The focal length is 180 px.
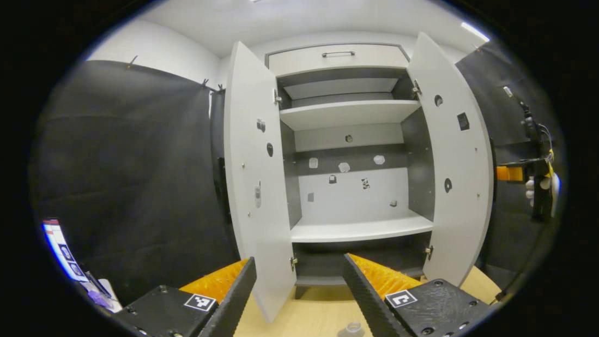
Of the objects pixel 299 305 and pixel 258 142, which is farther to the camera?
pixel 299 305

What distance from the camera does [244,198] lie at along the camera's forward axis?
0.928 feet

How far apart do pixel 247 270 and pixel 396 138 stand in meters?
0.76

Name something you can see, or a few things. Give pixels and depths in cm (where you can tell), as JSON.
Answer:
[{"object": "tabletop", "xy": [300, 326]}, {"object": "cabinet", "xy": [352, 146], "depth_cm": 70.7}]

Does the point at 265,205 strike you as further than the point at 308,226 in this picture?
No

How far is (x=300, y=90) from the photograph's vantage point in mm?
647

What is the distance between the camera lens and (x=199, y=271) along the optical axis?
28.65 inches

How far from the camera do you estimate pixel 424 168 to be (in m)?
0.48

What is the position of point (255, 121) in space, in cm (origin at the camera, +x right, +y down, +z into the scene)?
(-9.3, -11.3, 35.0)

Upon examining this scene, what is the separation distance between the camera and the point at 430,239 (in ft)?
1.28

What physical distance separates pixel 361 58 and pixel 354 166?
0.48 metres

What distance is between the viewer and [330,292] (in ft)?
1.72

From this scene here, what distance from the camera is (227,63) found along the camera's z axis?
4.800ft

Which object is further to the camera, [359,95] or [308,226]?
[359,95]

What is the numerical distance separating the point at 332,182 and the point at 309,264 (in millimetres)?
397

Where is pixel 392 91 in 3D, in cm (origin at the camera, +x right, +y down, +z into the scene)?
(41.2, -39.8, 63.0)

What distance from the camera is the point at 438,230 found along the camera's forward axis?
0.35 meters

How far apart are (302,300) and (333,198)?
50.8 centimetres
